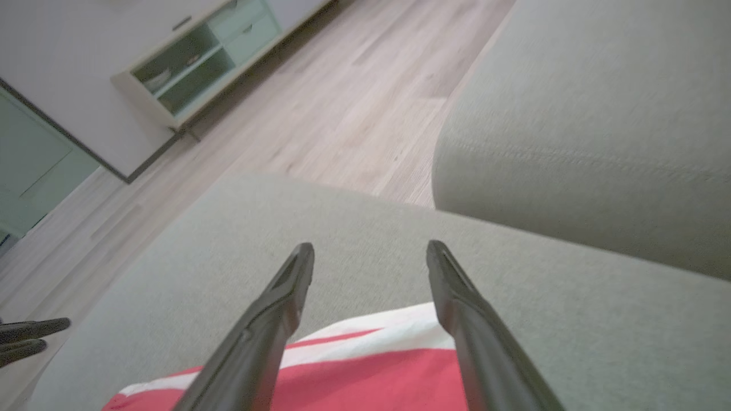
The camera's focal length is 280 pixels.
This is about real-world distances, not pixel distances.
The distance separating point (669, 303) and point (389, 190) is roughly 29 inches.
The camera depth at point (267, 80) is 79 inches.
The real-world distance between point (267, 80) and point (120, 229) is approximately 53 inches.
